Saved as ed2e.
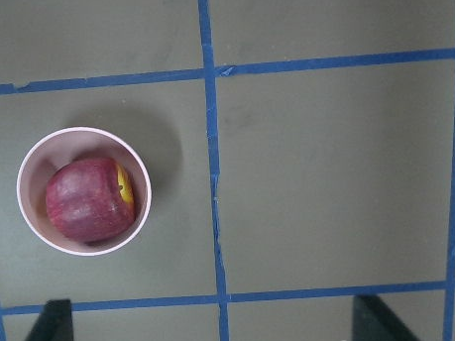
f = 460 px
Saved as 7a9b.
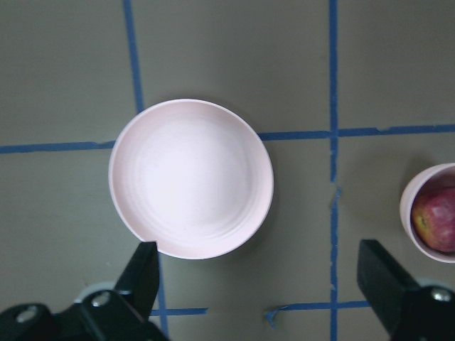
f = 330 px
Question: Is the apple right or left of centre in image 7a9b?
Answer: Right

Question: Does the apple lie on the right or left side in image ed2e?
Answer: Left

